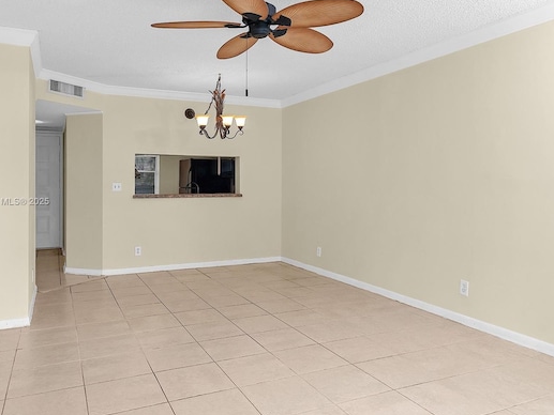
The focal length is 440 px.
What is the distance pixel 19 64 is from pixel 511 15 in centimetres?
378

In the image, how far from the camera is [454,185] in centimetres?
390

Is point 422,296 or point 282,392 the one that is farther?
point 422,296

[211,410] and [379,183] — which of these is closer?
[211,410]

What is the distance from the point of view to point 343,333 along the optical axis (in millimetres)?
3576

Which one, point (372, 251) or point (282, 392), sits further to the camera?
point (372, 251)

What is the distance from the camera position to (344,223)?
529 cm

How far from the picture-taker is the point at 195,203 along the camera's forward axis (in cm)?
608

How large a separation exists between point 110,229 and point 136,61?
87.5 inches

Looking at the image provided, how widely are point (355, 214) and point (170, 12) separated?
9.73ft

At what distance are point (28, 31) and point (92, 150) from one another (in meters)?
2.20

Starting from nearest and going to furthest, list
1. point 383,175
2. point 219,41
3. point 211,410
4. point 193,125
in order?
point 211,410, point 219,41, point 383,175, point 193,125

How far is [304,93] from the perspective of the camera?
5894 mm

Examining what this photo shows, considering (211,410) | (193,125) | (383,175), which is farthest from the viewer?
(193,125)

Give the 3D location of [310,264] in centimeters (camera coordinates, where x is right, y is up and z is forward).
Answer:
(44, -76, 597)

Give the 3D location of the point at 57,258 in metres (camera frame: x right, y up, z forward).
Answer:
(-3.39, -0.78, 6.70)

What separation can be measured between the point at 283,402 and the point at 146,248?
3801 millimetres

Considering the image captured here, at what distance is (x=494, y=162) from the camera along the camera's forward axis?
11.7 feet

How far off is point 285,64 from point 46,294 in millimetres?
3460

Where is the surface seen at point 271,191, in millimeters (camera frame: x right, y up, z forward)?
(-84, 230, 6576)

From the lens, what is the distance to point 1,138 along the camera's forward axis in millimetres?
3416

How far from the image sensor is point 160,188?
6.06m

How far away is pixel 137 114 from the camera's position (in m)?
5.64
